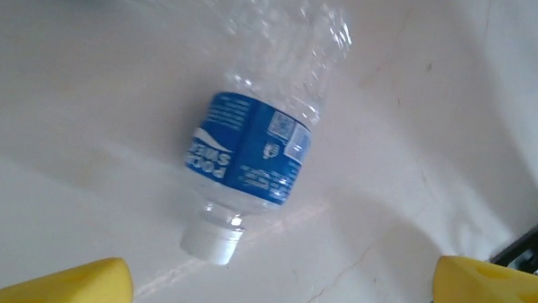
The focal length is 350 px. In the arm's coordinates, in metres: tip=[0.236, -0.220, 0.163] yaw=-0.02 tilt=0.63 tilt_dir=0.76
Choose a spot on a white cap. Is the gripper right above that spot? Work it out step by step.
White cap: at (210, 239)
Going straight down, the gripper lands at: (176, 198)
Error right in the picture ~ 0.008 m
Error up in the picture ~ -0.016 m
Picture right, in the arm's axes = (cos(yaw), sin(yaw)) = (cos(-0.02), sin(-0.02)) = (1.000, -0.020)
Picture up, in the arm's axes = (-sin(yaw), cos(yaw)) = (0.020, 1.000)
Move = error right * picture right + error up * picture up = 0.008 * (1.000, -0.020) + (-0.016) * (0.020, 1.000) = (0.008, -0.016) m
New position = tip + move = (0.236, -0.220) + (0.008, -0.016) = (0.244, -0.236) m
Distance to move = sqrt(0.008**2 + (-0.016)**2) = 0.018 m
Lined up (within 0.02 m)? 0.018 < 0.02, so yes
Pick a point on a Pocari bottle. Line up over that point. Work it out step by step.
Pocari bottle: at (246, 153)
Going straight down, the gripper lands at: (176, 198)
Error right in the picture ~ 0.021 m
Error up in the picture ~ 0.029 m
Picture right, in the arm's axes = (cos(yaw), sin(yaw)) = (cos(-0.02), sin(-0.02)) = (1.000, -0.020)
Picture up, in the arm's axes = (-sin(yaw), cos(yaw)) = (0.020, 1.000)
Move = error right * picture right + error up * picture up = 0.021 * (1.000, -0.020) + 0.029 * (0.020, 1.000) = (0.022, 0.029) m
New position = tip + move = (0.236, -0.220) + (0.022, 0.029) = (0.258, -0.191) m
Distance to move = sqrt(0.022**2 + 0.029**2) = 0.036 m
Lined up to begin with (within 0.02 m)? 0.036 >= 0.02, so no
